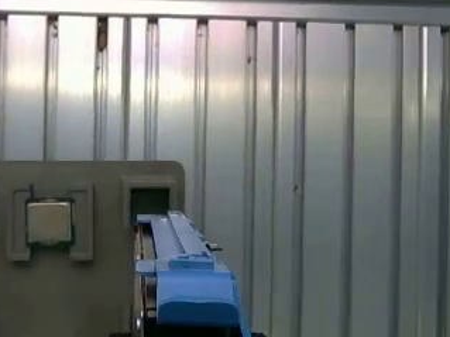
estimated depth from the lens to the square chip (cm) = 42
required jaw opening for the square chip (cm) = 3
